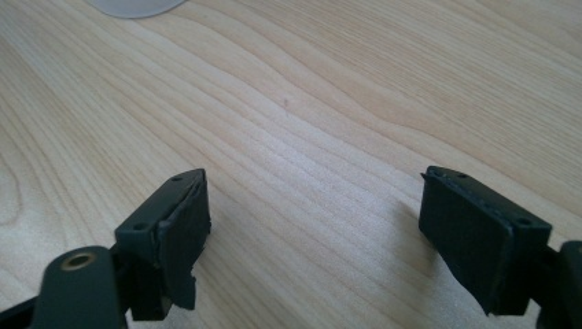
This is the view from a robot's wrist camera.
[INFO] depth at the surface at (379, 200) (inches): 4.3
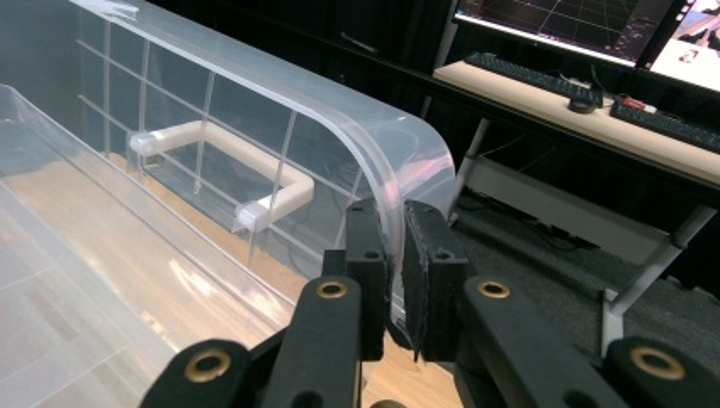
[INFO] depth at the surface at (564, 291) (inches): 61.3
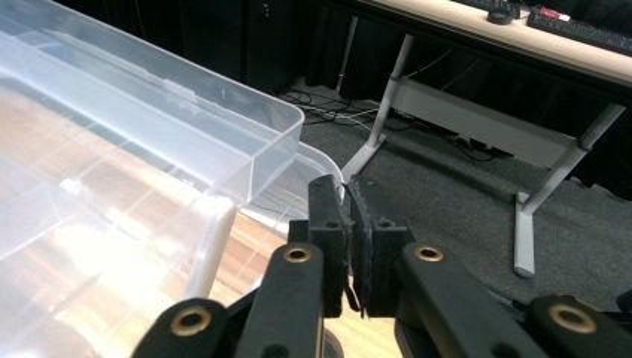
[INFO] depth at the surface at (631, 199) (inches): 66.6
